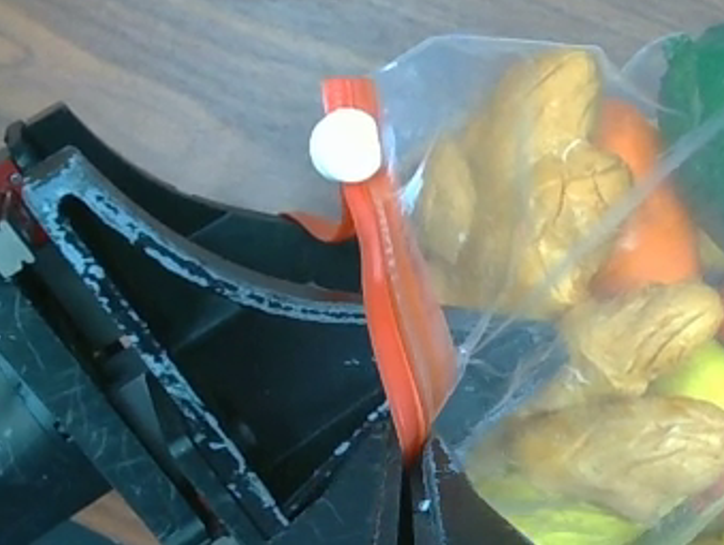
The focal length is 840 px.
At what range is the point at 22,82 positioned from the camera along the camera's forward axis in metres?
0.381

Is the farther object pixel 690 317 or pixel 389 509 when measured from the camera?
pixel 690 317

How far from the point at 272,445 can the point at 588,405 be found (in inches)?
3.11

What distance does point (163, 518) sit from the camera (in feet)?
0.563

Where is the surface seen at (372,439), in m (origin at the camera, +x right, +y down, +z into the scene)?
(0.002, 0.027, 0.133)

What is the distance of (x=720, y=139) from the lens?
24.7 cm

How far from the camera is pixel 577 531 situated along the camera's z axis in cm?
19.7

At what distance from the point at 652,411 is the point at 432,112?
16.1 cm

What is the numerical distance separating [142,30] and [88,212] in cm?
23.7

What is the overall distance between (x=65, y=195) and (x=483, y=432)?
0.347 feet

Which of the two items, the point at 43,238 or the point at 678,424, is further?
the point at 678,424

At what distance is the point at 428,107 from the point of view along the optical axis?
32.6cm

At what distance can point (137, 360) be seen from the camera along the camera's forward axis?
16.6cm

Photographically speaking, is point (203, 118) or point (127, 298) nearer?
point (127, 298)

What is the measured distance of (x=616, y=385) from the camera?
20.4cm

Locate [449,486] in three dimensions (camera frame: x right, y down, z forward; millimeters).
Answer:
(11, 28, 108)

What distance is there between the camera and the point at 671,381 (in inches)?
8.11
